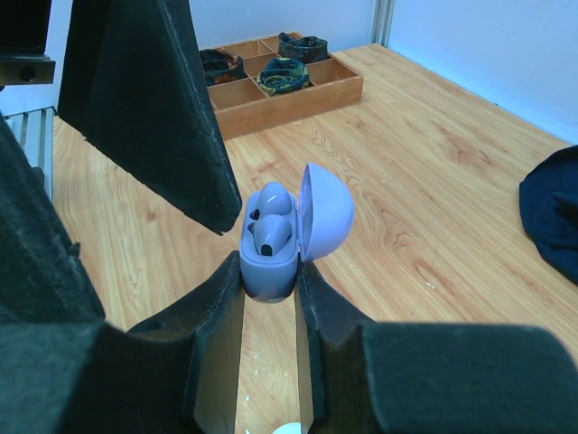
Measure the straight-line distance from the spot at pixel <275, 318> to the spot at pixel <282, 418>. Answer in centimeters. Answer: Straight line: 8.6 cm.
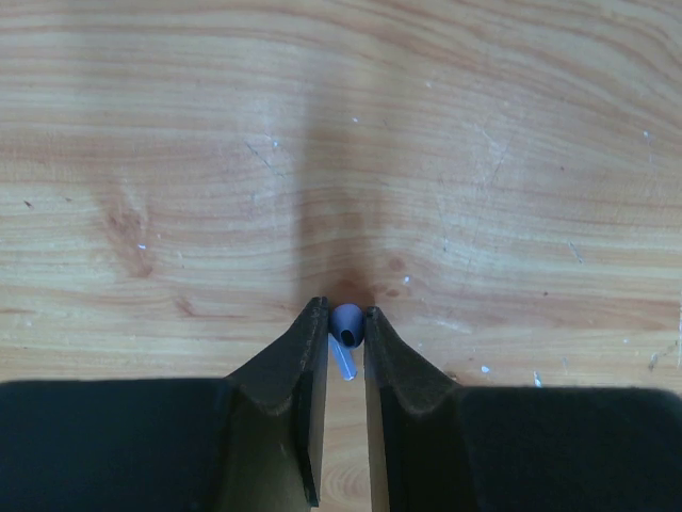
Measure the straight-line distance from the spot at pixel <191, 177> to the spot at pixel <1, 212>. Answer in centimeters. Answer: Straight line: 6.8 cm.
